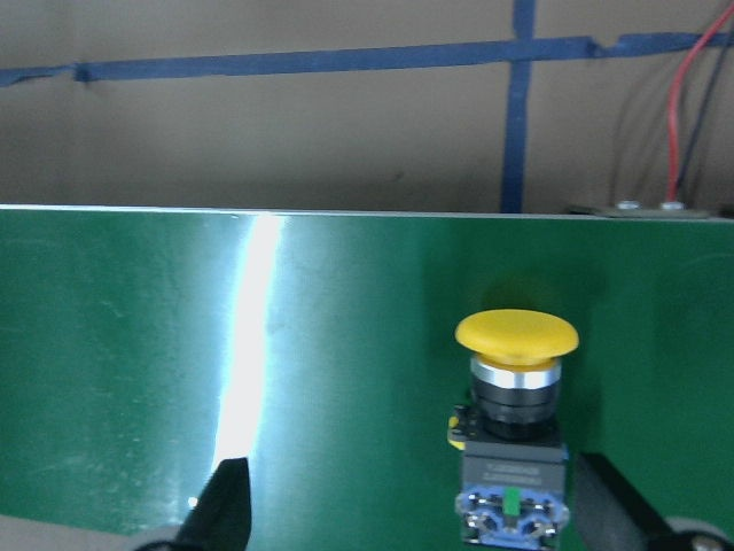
[request] Which way in the onboard image, up or down, gets the tool pointing at the yellow-capped button?
[reply] up
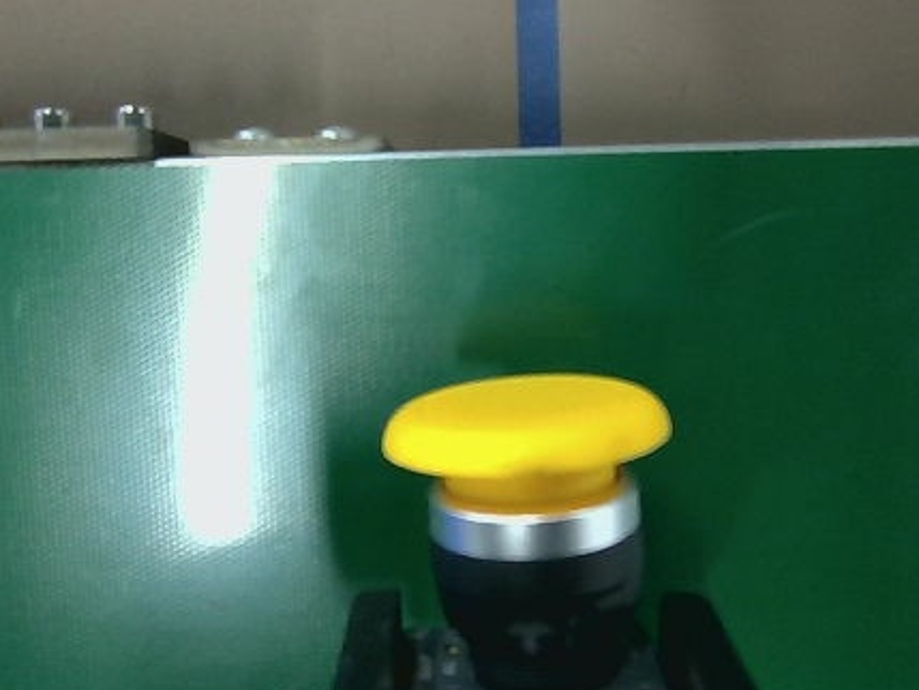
[request] Which way in the onboard image, up or down, gets the tool pointing at the yellow-capped button?
[reply] up
